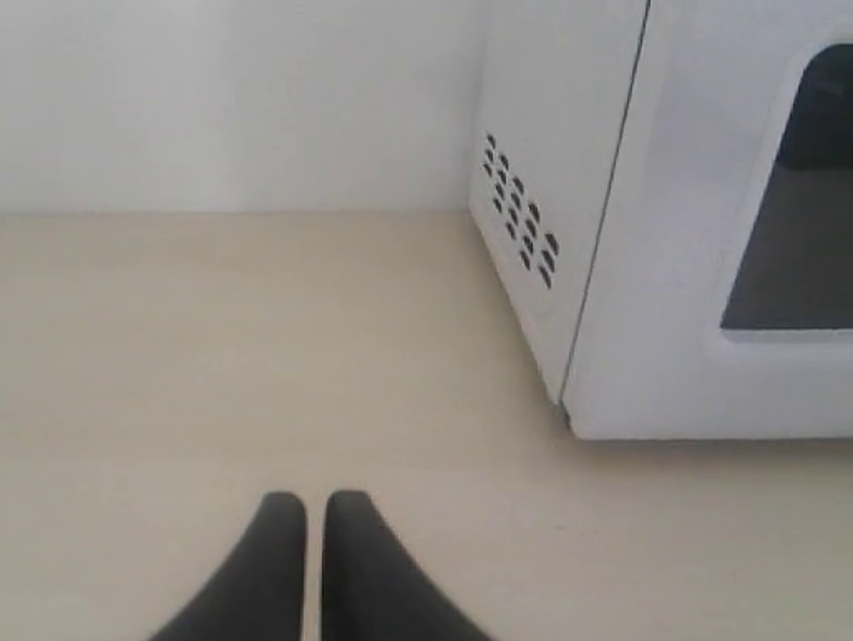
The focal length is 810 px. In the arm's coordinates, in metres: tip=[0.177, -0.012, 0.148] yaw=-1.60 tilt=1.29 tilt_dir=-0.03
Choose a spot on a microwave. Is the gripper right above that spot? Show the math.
Microwave: pixel (664, 183)
Where the gripper would land: below the image
Gap right in the image ≈ 0.134 m
Gap up in the image ≈ 0.228 m
Image right, in the arm's axes = (cos(yaw), sin(yaw)) = (cos(-1.60), sin(-1.60)) = (-0.029, -1.000)
Image up, in the arm's axes = (-sin(yaw), cos(yaw)) = (1.000, -0.029)
Move = gap right × image right + gap up × image up = 0.134 × (-0.029, -1.000) + 0.228 × (1.000, -0.029) = (0.224, -0.141) m
Goal = tip + move = (0.177, -0.012) + (0.224, -0.141) = (0.401, -0.153) m
Length of the move = √(0.224² + (-0.141)²) = 0.265 m
Lined up (within 0.02 m)? 0.265 ≥ 0.02, so no
